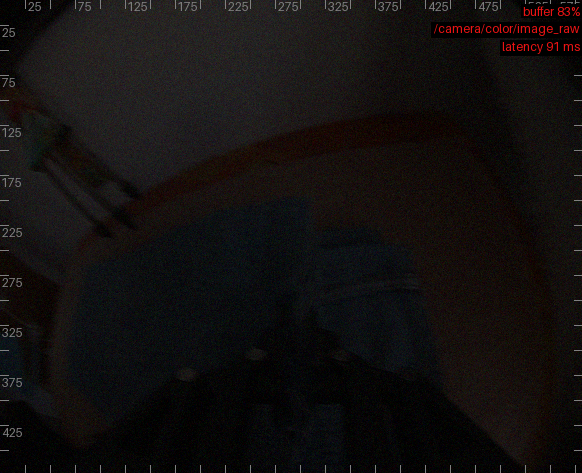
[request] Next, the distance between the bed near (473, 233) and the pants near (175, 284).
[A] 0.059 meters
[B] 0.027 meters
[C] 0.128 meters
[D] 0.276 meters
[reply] D
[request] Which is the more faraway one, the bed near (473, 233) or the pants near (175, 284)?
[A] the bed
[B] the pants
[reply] B
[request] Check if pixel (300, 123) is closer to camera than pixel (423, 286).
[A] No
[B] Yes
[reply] A
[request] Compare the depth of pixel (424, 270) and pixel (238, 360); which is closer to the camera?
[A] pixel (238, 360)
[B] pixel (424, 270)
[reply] A
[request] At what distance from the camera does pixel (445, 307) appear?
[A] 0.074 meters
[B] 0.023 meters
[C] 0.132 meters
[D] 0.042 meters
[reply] C
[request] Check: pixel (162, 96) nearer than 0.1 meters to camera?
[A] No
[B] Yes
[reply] A
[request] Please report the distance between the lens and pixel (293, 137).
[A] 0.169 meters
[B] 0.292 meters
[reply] B
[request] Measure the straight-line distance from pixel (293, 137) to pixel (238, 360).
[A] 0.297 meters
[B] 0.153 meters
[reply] A
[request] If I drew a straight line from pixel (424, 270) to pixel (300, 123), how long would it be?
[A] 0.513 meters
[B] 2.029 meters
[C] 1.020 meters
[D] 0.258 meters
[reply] D
